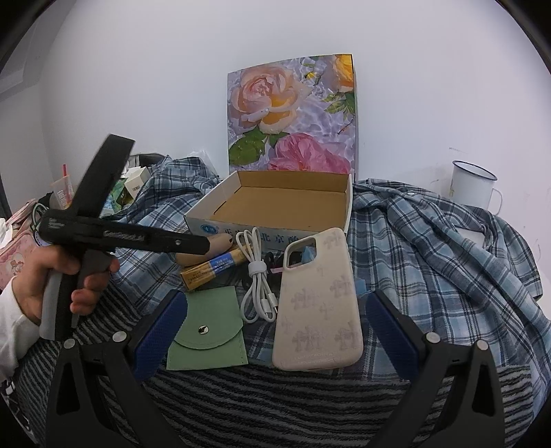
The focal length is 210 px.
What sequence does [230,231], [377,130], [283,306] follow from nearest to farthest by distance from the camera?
[283,306]
[230,231]
[377,130]

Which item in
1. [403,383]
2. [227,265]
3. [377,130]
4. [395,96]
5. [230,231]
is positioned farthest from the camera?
[377,130]

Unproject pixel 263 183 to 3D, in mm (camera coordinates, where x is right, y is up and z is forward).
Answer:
(-24, 99, 447)

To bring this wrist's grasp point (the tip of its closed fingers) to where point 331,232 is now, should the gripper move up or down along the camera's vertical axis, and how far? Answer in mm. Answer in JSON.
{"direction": "up", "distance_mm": 34}

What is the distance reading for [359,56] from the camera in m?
0.30

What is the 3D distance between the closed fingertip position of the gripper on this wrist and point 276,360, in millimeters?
65

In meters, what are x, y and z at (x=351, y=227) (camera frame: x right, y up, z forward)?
(0.116, 0.005, 0.309)

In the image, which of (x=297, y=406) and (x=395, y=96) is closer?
(x=297, y=406)

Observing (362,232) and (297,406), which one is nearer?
(297,406)

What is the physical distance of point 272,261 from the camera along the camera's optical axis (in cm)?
25.3

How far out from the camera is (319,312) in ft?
0.52

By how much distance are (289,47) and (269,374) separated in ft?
1.80

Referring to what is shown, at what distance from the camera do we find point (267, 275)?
23.2 centimetres

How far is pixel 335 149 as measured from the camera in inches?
16.20

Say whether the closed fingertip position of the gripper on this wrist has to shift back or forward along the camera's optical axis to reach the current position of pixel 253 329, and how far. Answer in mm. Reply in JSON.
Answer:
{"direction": "forward", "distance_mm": 52}

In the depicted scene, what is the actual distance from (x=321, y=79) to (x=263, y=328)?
0.45m

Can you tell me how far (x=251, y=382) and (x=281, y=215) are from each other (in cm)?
26.6

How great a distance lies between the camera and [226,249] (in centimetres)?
26.2

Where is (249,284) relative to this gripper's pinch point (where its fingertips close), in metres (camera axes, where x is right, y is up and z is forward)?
(-0.030, -0.023, 0.099)

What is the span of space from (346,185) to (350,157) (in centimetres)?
7.0

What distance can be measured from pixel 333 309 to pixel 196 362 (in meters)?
0.12

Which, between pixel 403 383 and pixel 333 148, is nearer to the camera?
pixel 403 383

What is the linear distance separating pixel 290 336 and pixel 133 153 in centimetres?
100.5

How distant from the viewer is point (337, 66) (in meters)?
0.32

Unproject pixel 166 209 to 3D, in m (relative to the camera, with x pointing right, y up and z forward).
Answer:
(-0.222, 0.043, 0.394)

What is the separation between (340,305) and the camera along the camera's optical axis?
154mm

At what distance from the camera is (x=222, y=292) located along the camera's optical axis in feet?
0.70
